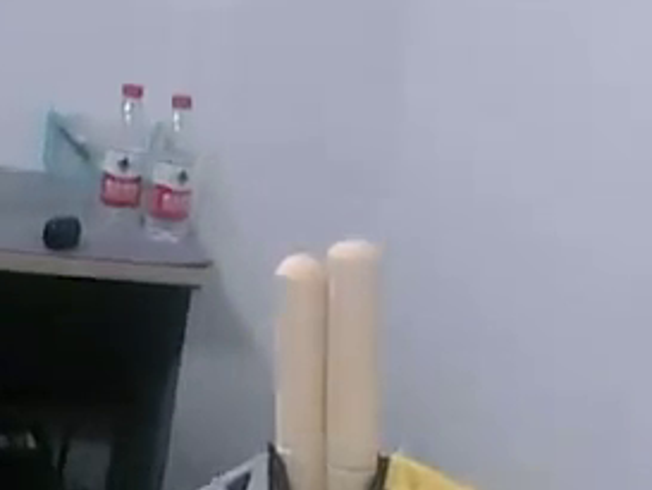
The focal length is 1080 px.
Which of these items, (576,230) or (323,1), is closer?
(576,230)

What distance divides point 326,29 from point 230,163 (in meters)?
0.335

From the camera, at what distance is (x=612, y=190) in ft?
3.542

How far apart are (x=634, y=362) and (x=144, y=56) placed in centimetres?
116.8

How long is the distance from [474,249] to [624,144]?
0.279 m

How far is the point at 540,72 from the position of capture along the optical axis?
1198 millimetres

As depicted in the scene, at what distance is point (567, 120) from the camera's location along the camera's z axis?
1150 millimetres

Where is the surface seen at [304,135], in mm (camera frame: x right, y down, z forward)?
(-32, -168, 1686)

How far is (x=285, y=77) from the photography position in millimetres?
1742

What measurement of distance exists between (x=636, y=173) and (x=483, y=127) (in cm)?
27.4

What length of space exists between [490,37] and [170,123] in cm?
79.8

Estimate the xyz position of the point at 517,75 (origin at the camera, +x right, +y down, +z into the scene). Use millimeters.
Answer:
(218, -193, 1235)

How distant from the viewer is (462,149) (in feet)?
4.362

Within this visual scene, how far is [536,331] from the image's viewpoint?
1.179 m

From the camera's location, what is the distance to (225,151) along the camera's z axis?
187.8 centimetres

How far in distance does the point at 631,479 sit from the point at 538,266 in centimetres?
26.2

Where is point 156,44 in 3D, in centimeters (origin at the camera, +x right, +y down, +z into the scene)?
(-29.1, -34.5, 192.9)

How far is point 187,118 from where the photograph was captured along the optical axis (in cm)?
194.7

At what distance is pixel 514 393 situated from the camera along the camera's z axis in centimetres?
121.0
